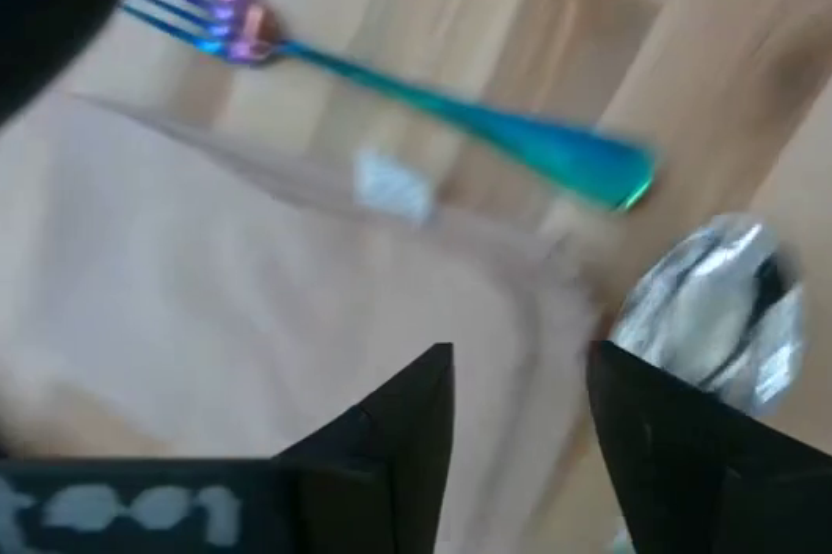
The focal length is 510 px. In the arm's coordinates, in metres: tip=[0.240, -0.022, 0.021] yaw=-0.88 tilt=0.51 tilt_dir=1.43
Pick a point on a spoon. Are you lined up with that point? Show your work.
Spoon: at (711, 309)
Going straight down, the gripper lands at: (561, 346)
Error right in the picture ≈ 0.039 m
Error up in the picture ≈ 0.011 m
Picture right, in the arm's axes = (cos(yaw), sin(yaw)) = (cos(-0.88), sin(-0.88)) = (0.637, -0.771)
Picture up, in the arm's axes = (-sin(yaw), cos(yaw)) = (0.771, 0.637)
Move = error right × picture right + error up × picture up = 0.039 × (0.637, -0.771) + 0.011 × (0.771, 0.637) = (0.033, -0.023) m
Target = tip + move = (0.240, -0.022) + (0.033, -0.023) = (0.273, -0.045) m
Distance to move = √(0.033² + (-0.023)²) = 0.040 m
Lined up (within 0.02 m)? 0.040 ≥ 0.02, so no
